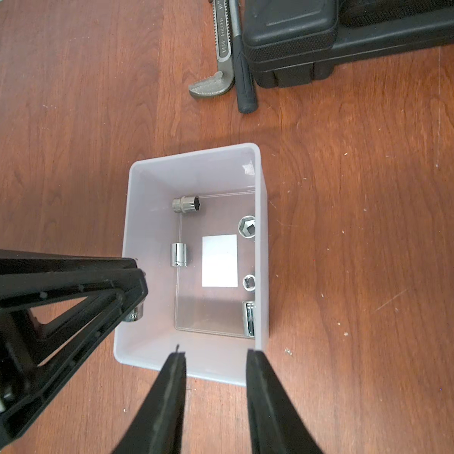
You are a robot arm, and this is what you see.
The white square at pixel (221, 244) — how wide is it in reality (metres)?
0.035
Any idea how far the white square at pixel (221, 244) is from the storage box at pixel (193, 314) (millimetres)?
67
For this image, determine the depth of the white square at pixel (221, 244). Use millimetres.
246
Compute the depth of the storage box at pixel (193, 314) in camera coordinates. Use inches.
9.6
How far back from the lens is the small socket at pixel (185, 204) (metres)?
0.250
